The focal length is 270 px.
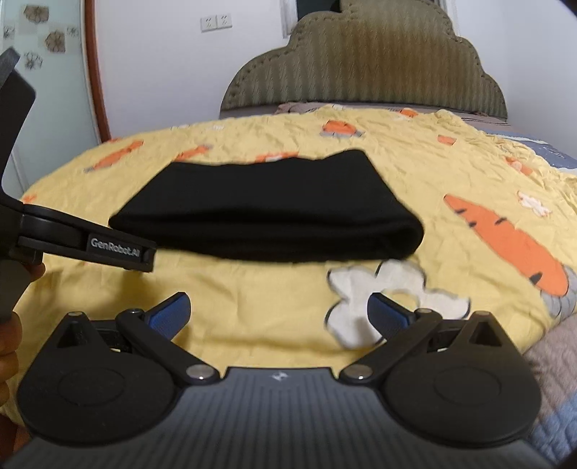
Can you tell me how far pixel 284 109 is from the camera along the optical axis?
1.33m

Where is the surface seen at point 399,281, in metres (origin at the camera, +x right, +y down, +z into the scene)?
(0.089, 0.036, 0.193)

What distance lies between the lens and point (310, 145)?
19.38 inches

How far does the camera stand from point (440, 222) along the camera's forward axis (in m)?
0.26

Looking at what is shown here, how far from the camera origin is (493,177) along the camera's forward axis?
1.167 feet

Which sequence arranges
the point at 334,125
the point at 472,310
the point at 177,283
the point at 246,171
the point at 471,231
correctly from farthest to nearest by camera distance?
1. the point at 334,125
2. the point at 246,171
3. the point at 471,231
4. the point at 177,283
5. the point at 472,310

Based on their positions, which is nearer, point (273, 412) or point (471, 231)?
point (273, 412)

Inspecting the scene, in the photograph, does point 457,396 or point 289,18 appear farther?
point 289,18

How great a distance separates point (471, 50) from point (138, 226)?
2.15 meters

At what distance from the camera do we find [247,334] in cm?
15.9

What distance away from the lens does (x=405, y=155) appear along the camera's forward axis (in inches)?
17.05

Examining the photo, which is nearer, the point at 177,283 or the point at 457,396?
the point at 457,396

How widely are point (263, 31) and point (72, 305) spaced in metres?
1.54

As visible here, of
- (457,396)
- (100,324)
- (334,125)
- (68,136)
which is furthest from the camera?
(68,136)

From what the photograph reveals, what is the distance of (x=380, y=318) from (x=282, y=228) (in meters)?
0.12

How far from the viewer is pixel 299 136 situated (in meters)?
0.56

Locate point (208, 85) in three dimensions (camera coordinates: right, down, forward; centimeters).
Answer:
(-41.1, -82.3, 129.3)

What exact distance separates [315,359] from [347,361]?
0.02m

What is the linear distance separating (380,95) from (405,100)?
0.585 ft

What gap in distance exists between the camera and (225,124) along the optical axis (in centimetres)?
75.0

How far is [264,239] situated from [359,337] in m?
0.11

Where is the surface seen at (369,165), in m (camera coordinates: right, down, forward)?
(0.114, -0.092, 0.339)

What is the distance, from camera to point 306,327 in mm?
160
